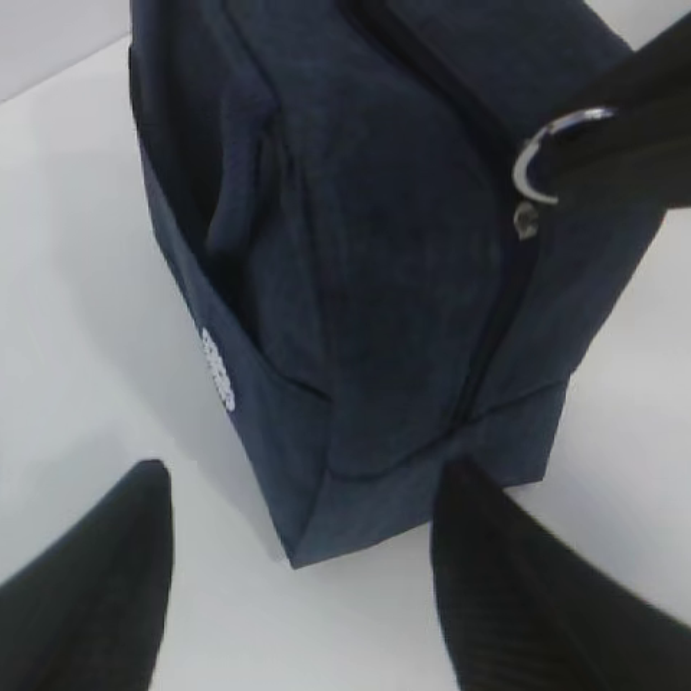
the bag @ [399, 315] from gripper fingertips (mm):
74
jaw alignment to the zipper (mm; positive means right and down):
55, -22
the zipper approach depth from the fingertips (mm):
73
